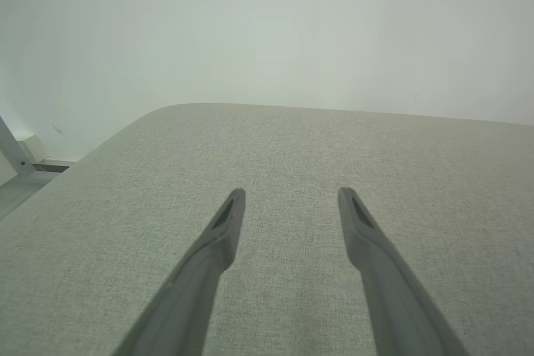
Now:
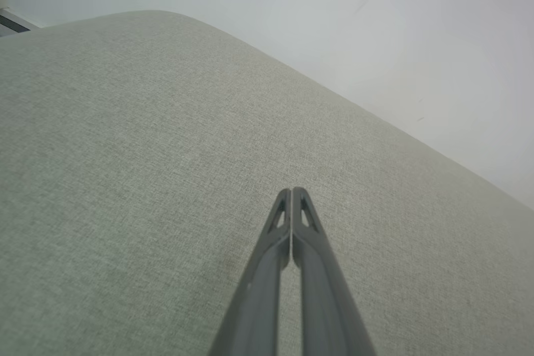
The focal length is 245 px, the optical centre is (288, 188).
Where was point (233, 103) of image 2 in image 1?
[232, 159]
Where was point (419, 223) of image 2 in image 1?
[439, 195]
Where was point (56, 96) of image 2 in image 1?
[98, 211]
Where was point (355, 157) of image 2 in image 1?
[354, 159]
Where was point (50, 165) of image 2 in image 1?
[108, 265]
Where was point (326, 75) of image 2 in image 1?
[311, 96]
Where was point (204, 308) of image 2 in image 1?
[255, 340]
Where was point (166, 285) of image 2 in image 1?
[218, 329]
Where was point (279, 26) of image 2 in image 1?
[254, 76]
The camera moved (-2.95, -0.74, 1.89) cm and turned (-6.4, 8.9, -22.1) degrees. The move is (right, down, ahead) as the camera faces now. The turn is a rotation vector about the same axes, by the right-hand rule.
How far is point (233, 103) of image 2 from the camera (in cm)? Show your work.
Match in image 1: (232, 159)
Lens distortion: small
With the camera's turn undone = (232, 159) rotated by (6.4, -8.9, 22.1) degrees = (211, 101)
Parallax in x = 211 - 233 = -22 px
Pixels from centre = 211 - 288 = -77 px
Depth = (focal length × move right - pixels from centre × move ahead) / parallax = (245 × (-2.95) - (-77) × 1.89) / (-22) = (-722.75 - (-145.53)) / (-22) = -577.22 / (-22) = 26.2 cm
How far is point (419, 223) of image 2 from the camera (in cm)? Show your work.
Match in image 1: (439, 195)
Lens distortion: small
With the camera's turn undone = (439, 195) rotated by (6.4, -8.9, 22.1) degrees = (383, 214)
Parallax in x = 383 - 419 = -36 px
Pixels from centre = 383 - 288 = 95 px
Depth = (focal length × move right - pixels from centre × move ahead) / parallax = (245 × (-2.95) - 95 × 1.89) / (-36) = (-722.75 - 179.55) / (-36) = -902.3 / (-36) = 25.1 cm
